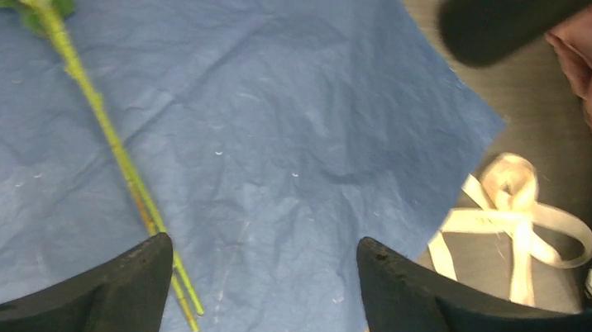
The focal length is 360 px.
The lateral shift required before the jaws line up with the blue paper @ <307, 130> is 0.038 metres right.
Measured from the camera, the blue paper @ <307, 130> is 0.332 metres away.
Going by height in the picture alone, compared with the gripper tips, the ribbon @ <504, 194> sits higher.
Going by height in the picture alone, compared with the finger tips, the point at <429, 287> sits lower.
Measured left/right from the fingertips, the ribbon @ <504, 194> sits 0.265 metres right.
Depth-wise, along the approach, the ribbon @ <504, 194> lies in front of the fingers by 0.176 metres.
